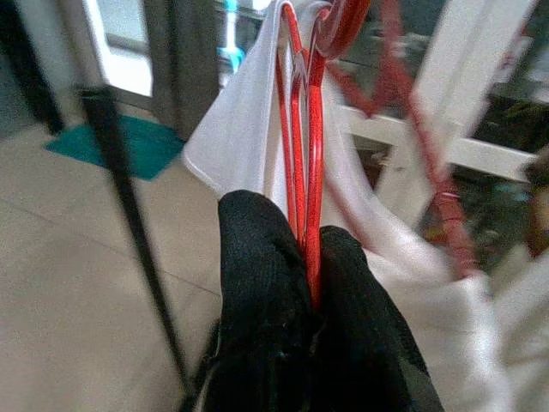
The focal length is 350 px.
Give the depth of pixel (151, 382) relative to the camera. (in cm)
83.3 centimeters

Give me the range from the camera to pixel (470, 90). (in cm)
68.8 centimeters

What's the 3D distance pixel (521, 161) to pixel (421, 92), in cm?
26.1 centimeters

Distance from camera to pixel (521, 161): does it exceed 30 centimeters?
yes

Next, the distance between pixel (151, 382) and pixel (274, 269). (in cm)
92.3 centimeters

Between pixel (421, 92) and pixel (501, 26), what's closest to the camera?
pixel (501, 26)

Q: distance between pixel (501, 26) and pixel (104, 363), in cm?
111.0 centimeters

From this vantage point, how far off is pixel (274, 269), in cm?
6.7 centimeters

